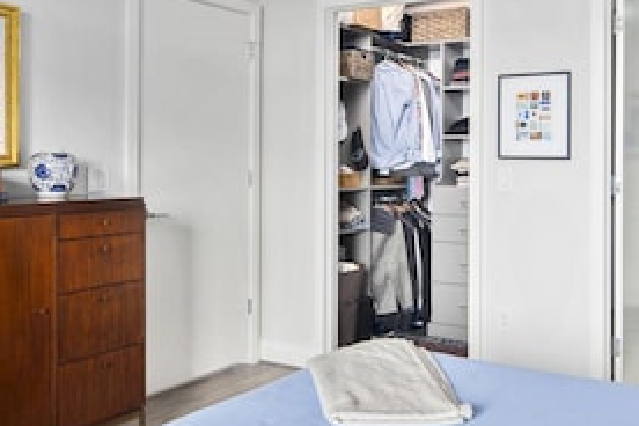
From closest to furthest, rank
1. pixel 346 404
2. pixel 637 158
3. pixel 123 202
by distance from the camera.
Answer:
pixel 346 404 → pixel 123 202 → pixel 637 158

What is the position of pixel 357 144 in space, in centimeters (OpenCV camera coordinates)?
(26, -45, 529)

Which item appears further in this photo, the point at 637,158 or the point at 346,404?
the point at 637,158

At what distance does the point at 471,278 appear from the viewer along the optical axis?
13.3 feet

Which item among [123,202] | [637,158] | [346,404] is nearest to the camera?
[346,404]

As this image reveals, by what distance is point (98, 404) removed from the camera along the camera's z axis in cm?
327

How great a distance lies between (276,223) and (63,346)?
1832 mm

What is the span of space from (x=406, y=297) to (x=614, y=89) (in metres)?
2.21

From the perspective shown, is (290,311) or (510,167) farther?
(290,311)

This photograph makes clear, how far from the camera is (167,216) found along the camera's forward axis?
4209 mm

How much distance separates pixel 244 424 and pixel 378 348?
0.52m

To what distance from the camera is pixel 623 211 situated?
374 centimetres

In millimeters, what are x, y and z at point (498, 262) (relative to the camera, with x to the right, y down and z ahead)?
(913, 254, 3959)

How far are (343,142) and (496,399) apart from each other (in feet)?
11.1

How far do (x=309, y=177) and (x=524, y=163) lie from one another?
4.27 feet

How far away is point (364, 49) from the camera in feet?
17.2

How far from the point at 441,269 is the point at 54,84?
2.68m

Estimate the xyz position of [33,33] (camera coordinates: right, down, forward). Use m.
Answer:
(-1.22, -0.77, 3.56)

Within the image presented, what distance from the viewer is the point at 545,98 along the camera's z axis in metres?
3.77

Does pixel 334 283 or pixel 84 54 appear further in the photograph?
pixel 334 283

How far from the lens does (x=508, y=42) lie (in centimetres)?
390

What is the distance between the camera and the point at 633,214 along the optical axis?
3910 millimetres

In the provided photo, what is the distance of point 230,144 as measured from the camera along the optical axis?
4.58 m
